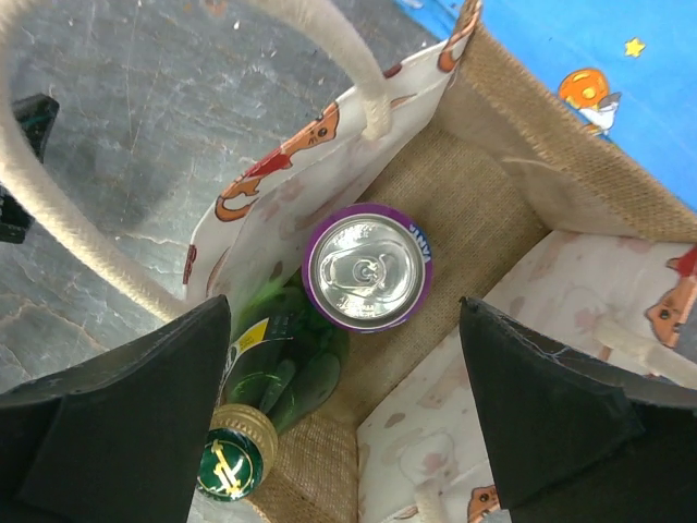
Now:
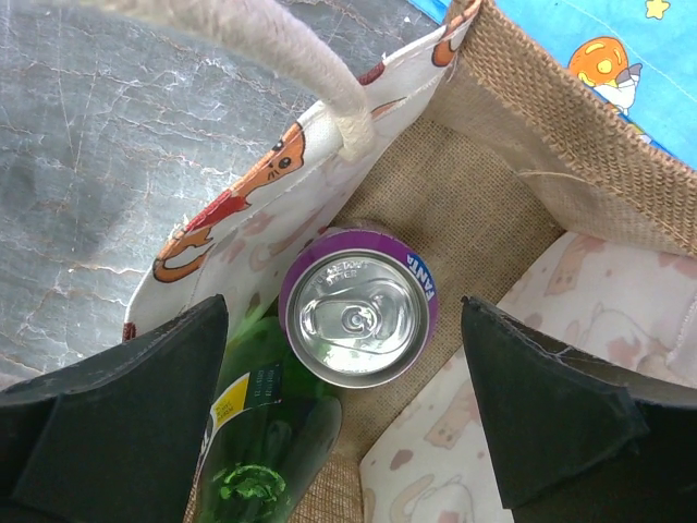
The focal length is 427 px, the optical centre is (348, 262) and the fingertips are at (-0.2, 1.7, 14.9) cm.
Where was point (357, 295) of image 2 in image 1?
[367, 252]
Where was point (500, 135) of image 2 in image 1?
[494, 140]
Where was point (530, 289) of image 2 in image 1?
[517, 278]
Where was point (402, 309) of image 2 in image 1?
[403, 267]
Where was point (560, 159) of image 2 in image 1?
[534, 150]
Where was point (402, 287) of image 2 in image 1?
[404, 248]
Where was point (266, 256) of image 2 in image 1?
[291, 229]
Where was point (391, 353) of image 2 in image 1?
[392, 303]
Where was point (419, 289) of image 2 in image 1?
[419, 251]
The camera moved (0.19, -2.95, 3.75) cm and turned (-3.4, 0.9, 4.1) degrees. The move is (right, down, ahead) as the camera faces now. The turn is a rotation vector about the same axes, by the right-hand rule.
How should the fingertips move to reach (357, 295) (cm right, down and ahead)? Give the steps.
Match in image 1: (367, 252)
Lens distortion: small
Corrected for the turn = (367, 252) rotated by (3.4, -0.9, -4.1) degrees = (359, 226)
Disparity in y = 226 - 295 = -69 px
Pixels from centre = 226 - 262 = -36 px
Depth = (focal length * move down - pixels from centre * move ahead) / disparity = (427 * (-2.95) - (-36) * 3.75) / (-69) = (-1259.65 - (-135)) / (-69) = -1124.65 / (-69) = 16.3 cm
Right of the camera = (x - centre x) * depth / focal length = (357 - 348) * 16.3 / 427 = 0.3 cm
Down from the camera = (y - centre y) * depth / focal length = (295 - 262) * 16.3 / 427 = 1.3 cm
From the fingertips = (right, down, depth) - fingertips = (0.3, 1.3, 16.3) - (-0.2, 1.7, 14.9) = (0.5, -0.4, 1.4) cm
Would closing now pinch that exact spot? maybe
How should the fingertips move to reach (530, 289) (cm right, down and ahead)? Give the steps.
Match in image 1: (517, 278)
Lens distortion: small
Corrected for the turn = (517, 278) rotated by (3.4, -0.9, -4.1) degrees = (509, 241)
Disparity in y = 241 - 289 = -48 px
Pixels from centre = 241 - 262 = -21 px
Depth = (focal length * move down - pixels from centre * move ahead) / disparity = (427 * (-2.95) - (-21) * 3.75) / (-48) = (-1259.65 - (-78.75)) / (-48) = -1180.9 / (-48) = 24.6 cm
Right of the camera = (x - centre x) * depth / focal length = (530 - 348) * 24.6 / 427 = 10.5 cm
Down from the camera = (y - centre y) * depth / focal length = (289 - 262) * 24.6 / 427 = 1.6 cm
From the fingertips = (right, down, depth) - fingertips = (10.5, 1.6, 24.6) - (-0.2, 1.7, 14.9) = (10.7, -0.1, 9.7) cm
Would closing now pinch that exact spot? no
